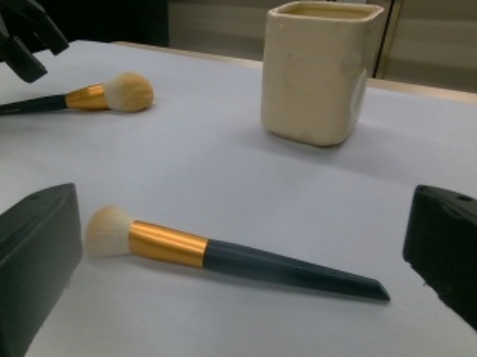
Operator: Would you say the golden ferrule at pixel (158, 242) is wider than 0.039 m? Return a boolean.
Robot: False
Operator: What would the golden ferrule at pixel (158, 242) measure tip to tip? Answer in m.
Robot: 0.044 m
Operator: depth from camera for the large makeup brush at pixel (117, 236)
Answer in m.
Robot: 0.194 m
